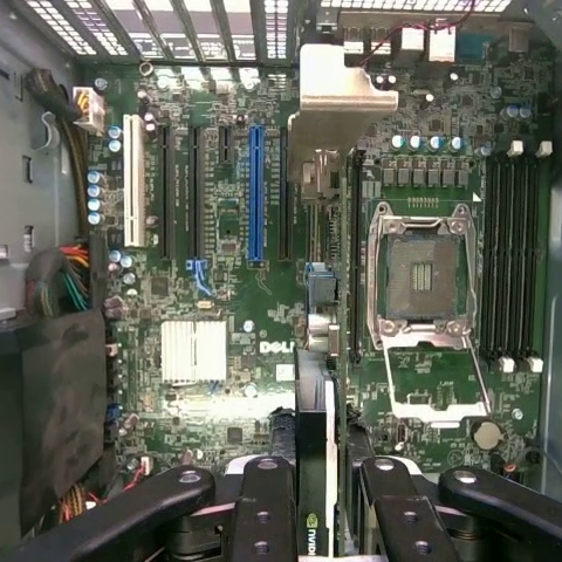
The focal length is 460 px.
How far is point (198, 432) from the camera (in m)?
0.327
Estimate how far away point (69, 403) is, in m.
0.250
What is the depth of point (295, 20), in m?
0.255
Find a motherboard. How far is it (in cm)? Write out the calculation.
Position in the image: (220, 242)
Opposite edges: (109, 258), (543, 258)
Apparent span = 543 - 109 = 434 px
Actual span ≈ 30.2 cm
Distance = focal length · actual span / apparent span = 460 · 30.2 / 434 = 32.0 cm
